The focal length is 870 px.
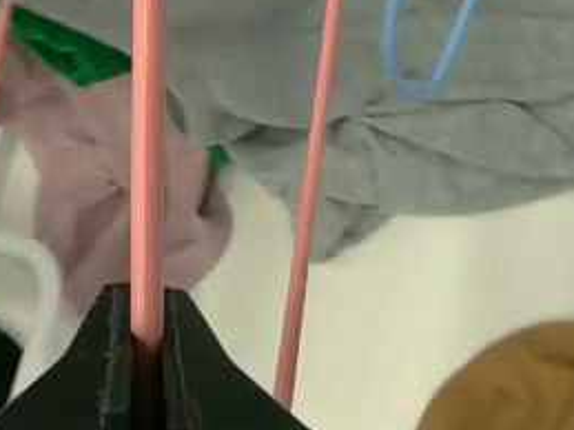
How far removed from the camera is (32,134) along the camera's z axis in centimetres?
60.0

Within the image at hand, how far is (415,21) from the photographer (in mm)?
548

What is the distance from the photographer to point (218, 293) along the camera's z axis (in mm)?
557

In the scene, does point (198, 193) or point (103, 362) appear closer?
point (103, 362)

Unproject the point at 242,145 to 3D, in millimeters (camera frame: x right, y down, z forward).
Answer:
(-27, -41, 513)

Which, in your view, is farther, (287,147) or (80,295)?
(80,295)

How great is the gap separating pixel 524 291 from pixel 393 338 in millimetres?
75

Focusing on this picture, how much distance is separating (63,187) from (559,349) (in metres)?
0.341

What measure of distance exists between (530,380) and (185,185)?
9.35 inches

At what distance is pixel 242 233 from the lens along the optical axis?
56.3 cm

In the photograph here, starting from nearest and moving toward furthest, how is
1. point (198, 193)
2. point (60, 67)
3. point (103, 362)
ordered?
point (103, 362) → point (60, 67) → point (198, 193)

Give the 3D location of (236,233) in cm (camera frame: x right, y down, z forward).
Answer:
(-3.4, 1.2, 56.4)

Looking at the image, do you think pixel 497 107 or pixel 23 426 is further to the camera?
pixel 497 107

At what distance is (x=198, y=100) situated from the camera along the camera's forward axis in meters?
0.438

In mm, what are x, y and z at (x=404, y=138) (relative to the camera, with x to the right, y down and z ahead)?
(65, -44, 509)

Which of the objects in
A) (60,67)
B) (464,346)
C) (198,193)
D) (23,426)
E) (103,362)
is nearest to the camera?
(23,426)

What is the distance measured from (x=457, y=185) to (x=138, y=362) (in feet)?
1.378

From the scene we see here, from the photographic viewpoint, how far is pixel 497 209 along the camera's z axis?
512 mm

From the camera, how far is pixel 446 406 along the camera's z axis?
487mm

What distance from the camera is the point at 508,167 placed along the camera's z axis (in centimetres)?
50.6

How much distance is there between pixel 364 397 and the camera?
506mm

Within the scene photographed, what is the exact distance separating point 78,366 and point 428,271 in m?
0.424

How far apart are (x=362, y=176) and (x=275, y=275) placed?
9.0 centimetres
